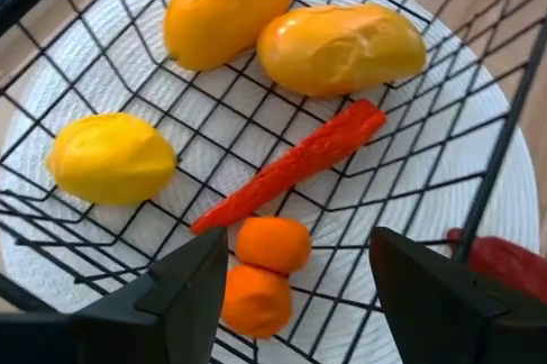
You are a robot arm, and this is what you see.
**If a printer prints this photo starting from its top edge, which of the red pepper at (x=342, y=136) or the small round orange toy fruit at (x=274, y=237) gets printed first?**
the red pepper

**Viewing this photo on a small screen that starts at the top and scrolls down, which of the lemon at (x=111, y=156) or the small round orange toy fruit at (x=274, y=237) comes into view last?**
the small round orange toy fruit

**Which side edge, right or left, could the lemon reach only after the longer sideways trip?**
right

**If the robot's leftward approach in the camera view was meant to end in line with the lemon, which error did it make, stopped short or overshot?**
stopped short

